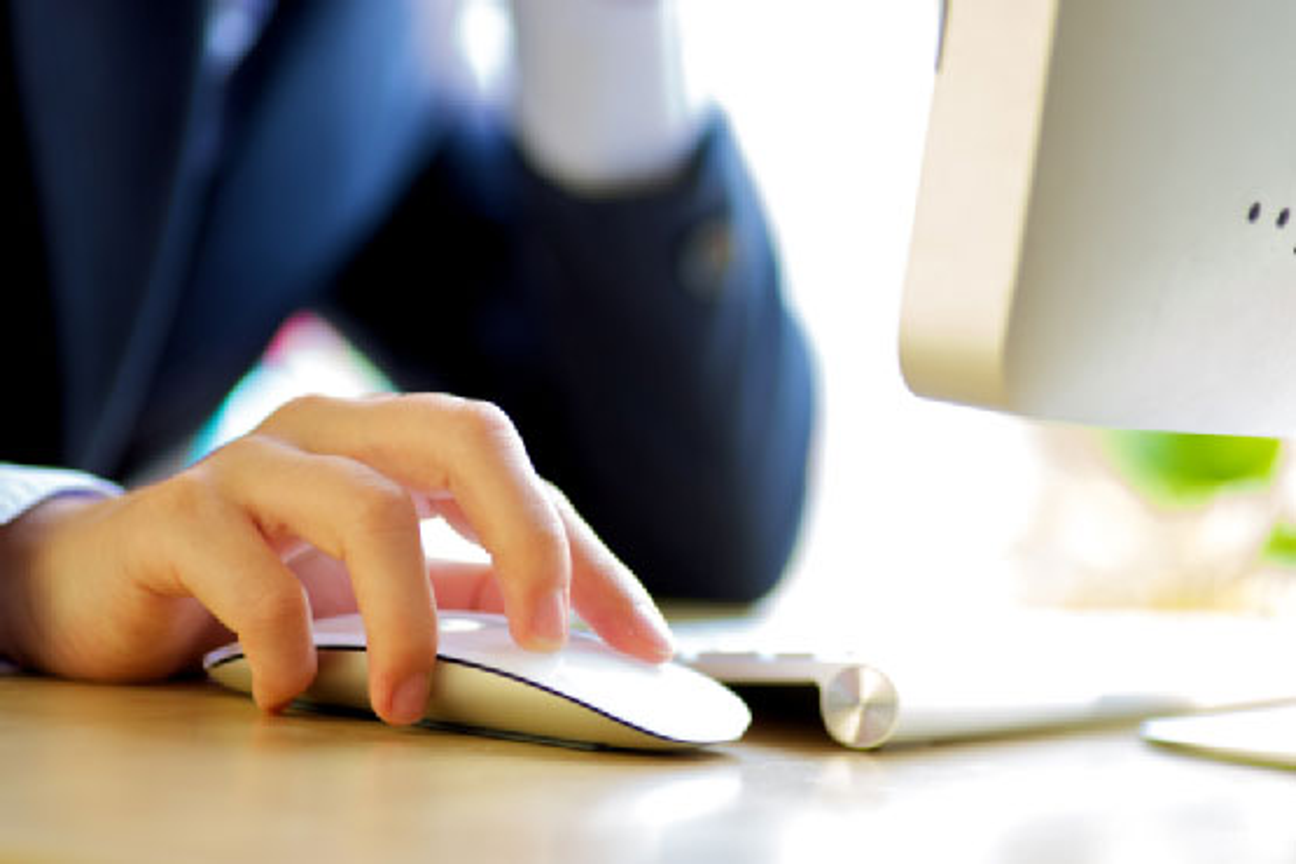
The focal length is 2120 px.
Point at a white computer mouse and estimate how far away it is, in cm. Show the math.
Pixel: (526, 687)
Opposite edges: (208, 655), (750, 715)
Apparent size = √((750 − 208)² + (715 − 655)²) = 545 px
Physical size ≈ 10.8 cm
Distance = focal length × physical size / apparent size = 2120 × 10.8 / 545 = 42.0 cm
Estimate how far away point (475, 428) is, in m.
0.450
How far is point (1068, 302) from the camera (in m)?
0.430
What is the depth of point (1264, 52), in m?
0.448
